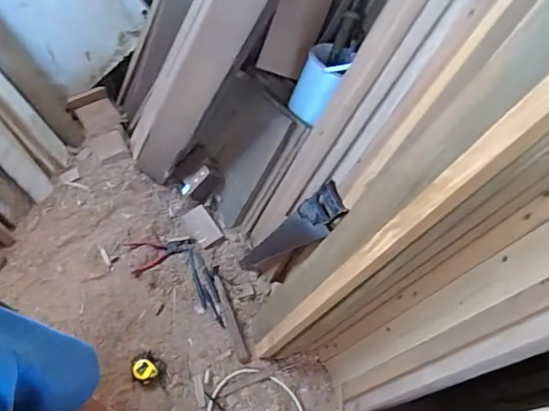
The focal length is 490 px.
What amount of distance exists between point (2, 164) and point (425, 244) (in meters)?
1.178

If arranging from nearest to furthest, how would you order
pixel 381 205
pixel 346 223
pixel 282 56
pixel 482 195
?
pixel 482 195, pixel 381 205, pixel 346 223, pixel 282 56

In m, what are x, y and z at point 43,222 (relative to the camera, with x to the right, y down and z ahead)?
(-0.713, 0.052, 1.446)

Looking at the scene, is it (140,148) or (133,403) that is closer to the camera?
(133,403)

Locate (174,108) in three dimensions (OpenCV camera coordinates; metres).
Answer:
(-0.292, -0.282, 1.426)

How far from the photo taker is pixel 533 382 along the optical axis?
1.060m

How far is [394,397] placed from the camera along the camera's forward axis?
44.05 inches

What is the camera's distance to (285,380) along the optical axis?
51.50 inches

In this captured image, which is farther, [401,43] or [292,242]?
[292,242]

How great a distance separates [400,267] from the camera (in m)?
0.933

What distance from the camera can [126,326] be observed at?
1.357m

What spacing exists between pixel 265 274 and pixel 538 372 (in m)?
0.687

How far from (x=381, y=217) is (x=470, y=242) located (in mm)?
152

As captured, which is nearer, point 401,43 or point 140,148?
point 401,43

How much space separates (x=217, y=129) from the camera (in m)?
1.564

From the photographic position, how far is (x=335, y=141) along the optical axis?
1137 mm

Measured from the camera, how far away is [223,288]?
1427mm

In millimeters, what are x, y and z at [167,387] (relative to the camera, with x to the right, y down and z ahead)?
(-291, 497, 1287)

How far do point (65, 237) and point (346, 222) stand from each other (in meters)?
0.890

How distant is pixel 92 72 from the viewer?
64.41 inches

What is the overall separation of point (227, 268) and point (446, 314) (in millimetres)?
677

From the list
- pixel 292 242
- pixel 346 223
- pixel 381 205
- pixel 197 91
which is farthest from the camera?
pixel 197 91

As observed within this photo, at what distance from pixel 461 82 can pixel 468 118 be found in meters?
0.075
